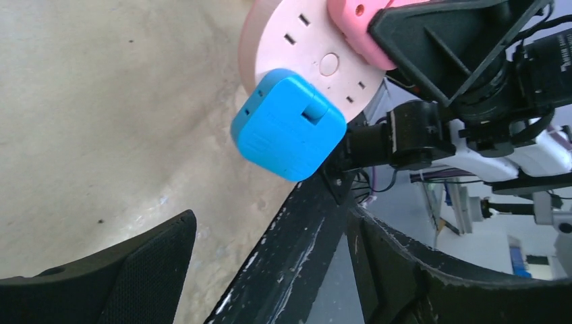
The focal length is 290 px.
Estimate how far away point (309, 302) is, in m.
0.33
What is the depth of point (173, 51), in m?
0.24
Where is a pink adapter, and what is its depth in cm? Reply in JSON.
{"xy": [354, 23], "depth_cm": 15.3}
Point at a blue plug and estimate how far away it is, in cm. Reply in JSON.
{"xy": [289, 126], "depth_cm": 16.6}
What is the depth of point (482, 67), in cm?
18.7
